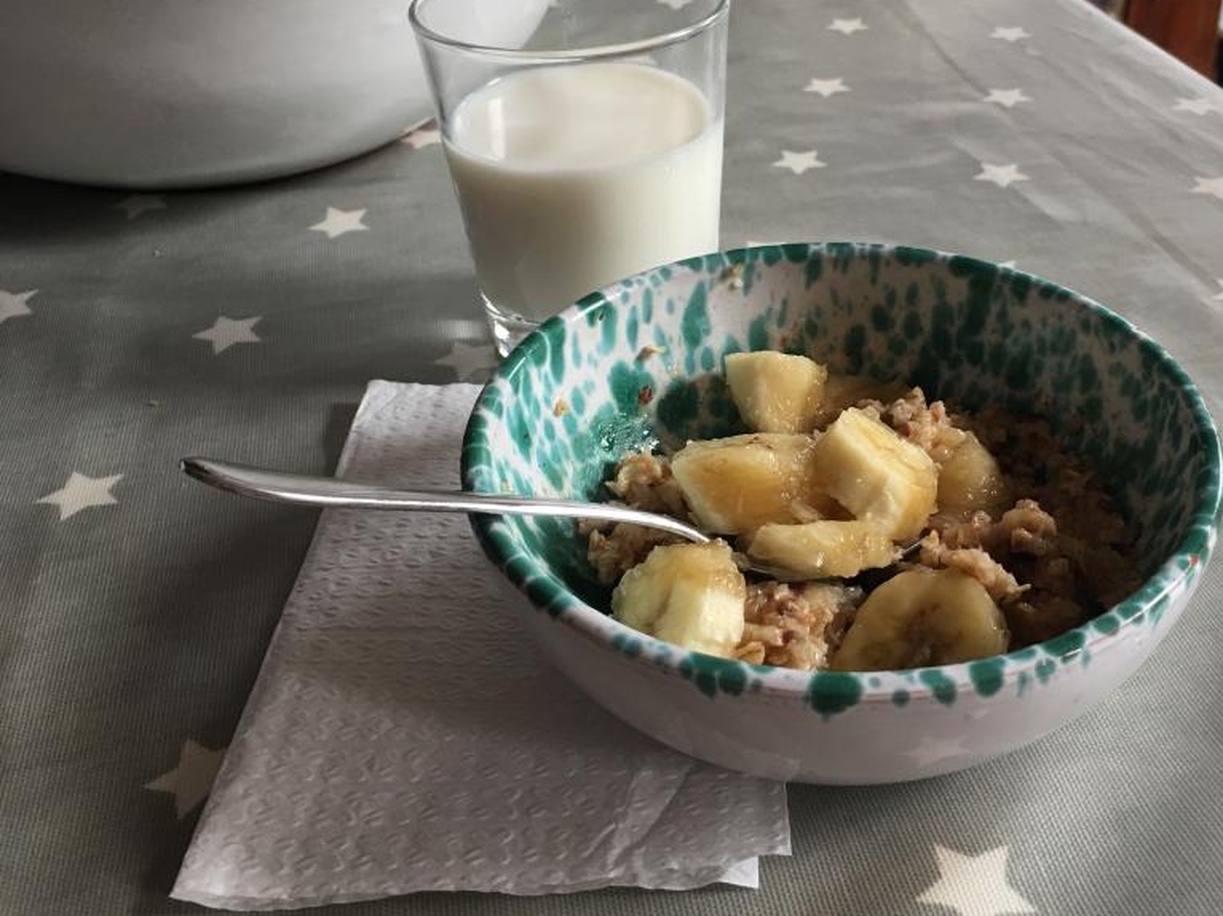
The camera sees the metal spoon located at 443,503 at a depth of 34.6 centimetres.
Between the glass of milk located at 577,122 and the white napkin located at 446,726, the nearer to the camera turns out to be the white napkin.
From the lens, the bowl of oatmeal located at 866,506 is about 38.1 centimetres away.
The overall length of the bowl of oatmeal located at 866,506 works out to 16.1 centimetres.
